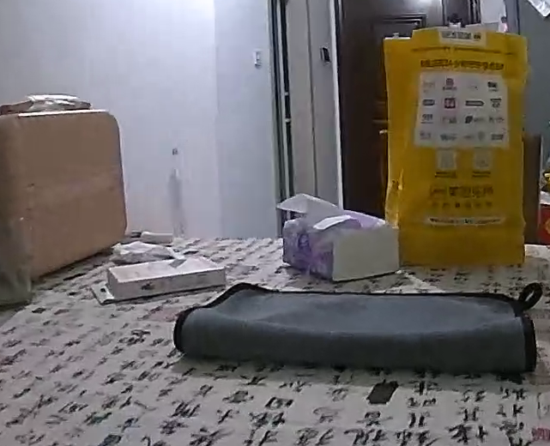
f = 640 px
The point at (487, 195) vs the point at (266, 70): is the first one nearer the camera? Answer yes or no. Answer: yes
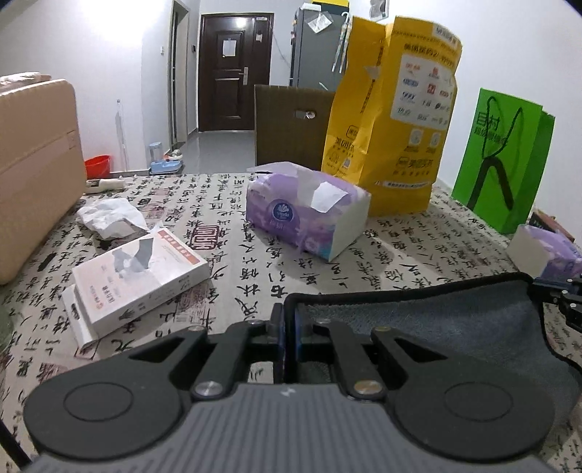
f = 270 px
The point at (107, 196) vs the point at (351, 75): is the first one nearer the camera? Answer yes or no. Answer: no
